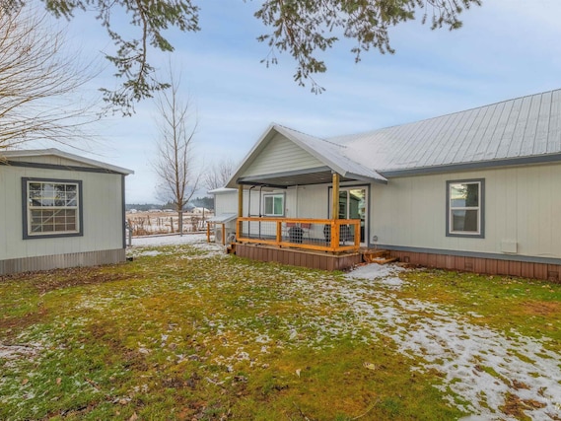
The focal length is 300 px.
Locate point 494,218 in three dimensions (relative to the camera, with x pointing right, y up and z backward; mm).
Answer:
(5569, -207, -7819)

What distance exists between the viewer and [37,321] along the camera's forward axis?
428 centimetres

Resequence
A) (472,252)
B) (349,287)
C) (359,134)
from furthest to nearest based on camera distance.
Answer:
(359,134), (472,252), (349,287)

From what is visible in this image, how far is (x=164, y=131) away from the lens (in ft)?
63.7

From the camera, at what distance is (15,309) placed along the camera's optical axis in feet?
15.9

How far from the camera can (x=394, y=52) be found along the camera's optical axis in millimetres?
4529

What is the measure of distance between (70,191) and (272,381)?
8471 millimetres

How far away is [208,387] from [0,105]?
17.5 feet

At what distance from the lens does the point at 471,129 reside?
928 centimetres

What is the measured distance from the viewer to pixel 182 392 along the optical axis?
2645 mm

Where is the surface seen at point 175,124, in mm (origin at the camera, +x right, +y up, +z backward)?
(-6996, 5673, -19380)

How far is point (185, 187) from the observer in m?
20.7

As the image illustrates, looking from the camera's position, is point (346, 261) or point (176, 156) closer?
point (346, 261)

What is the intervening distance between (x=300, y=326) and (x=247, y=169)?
7816mm

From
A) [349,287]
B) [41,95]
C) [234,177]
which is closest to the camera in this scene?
[41,95]

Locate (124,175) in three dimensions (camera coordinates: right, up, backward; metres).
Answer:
(-5.06, 1.12, -9.47)

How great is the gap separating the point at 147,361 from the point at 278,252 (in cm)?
667

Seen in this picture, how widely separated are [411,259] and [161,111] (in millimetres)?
17430

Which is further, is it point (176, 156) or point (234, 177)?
point (176, 156)

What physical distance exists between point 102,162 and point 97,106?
350 cm

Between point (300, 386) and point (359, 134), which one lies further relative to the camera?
point (359, 134)

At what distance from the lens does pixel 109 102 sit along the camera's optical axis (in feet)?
17.8

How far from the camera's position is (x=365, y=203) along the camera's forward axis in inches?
406
